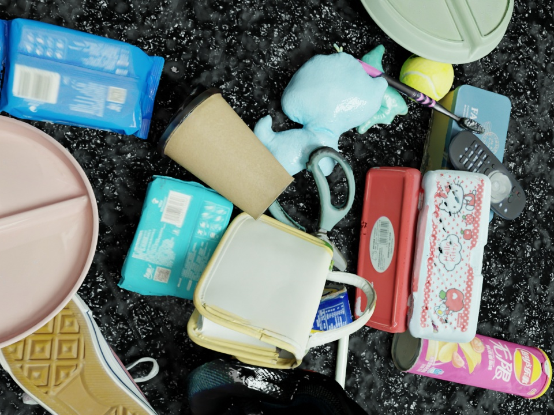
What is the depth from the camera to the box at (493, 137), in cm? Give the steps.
Opposite edges: (428, 126), (508, 126)
Actual span across the view ≈ 10.4 cm
Span in pixels = 508 - 428 = 80 px
Focal length ≈ 530 px
Depth = focal length · actual span / span in pixels = 530 · 10.4 / 80 = 68.9 cm
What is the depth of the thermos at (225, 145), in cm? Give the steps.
Opposite edges: (179, 111), (272, 203)
Actual span across the view ≈ 13.7 cm
Span in pixels = √((272 - 179)² + (203 - 111)²) = 131 px
Depth = focal length · actual span / span in pixels = 530 · 13.7 / 131 = 55.4 cm
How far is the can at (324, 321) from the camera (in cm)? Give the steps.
Opposite edges: (344, 285), (287, 358)
Actual span across the view ≈ 10.8 cm
Span in pixels = √((344 - 287)² + (358 - 285)²) = 93 px
Depth = focal length · actual span / span in pixels = 530 · 10.8 / 93 = 61.5 cm
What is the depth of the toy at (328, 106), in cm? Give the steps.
Opposite edges: (272, 154), (362, 66)
Actual span across the view ≈ 14.8 cm
Span in pixels = √((362 - 272)² + (154 - 66)²) = 126 px
Depth = focal length · actual span / span in pixels = 530 · 14.8 / 126 = 62.3 cm
